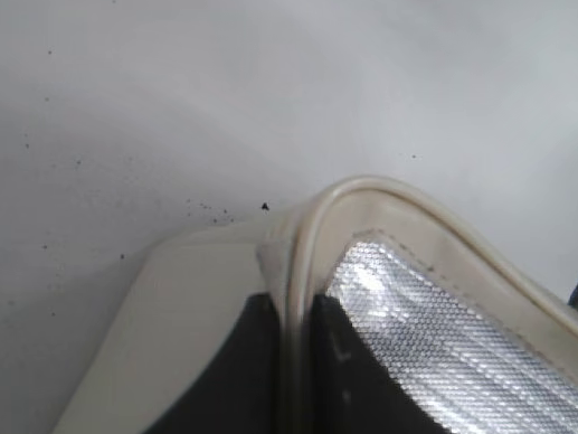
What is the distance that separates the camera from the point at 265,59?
271 millimetres

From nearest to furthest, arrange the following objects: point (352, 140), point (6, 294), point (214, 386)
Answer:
point (214, 386) < point (6, 294) < point (352, 140)

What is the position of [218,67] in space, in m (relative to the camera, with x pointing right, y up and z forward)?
(-0.034, 0.072, 0.260)

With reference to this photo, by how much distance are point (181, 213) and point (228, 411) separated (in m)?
0.177

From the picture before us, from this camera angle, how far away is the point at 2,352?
213 millimetres

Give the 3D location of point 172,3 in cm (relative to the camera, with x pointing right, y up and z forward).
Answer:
(-5.4, 10.0, 25.3)

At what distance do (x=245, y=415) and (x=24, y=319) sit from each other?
17.3 centimetres

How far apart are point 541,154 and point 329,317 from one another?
0.284 m

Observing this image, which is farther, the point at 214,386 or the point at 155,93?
the point at 155,93

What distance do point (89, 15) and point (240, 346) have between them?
0.646ft

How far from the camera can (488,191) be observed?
0.322m

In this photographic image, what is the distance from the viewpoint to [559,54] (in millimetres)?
355

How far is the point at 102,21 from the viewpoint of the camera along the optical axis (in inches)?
9.41

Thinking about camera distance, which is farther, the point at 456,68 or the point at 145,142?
the point at 456,68

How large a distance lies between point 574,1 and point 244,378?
1.245 feet

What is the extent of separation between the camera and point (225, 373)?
8.7 centimetres

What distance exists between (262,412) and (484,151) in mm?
278

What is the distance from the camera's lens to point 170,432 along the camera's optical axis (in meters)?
0.071

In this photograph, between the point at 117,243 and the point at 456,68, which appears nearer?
the point at 117,243

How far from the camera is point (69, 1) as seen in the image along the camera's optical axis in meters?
0.234

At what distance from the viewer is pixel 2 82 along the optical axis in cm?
22.1

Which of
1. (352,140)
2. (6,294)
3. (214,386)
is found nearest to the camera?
(214,386)

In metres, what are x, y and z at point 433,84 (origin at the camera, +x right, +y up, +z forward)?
(0.082, 0.075, 0.311)
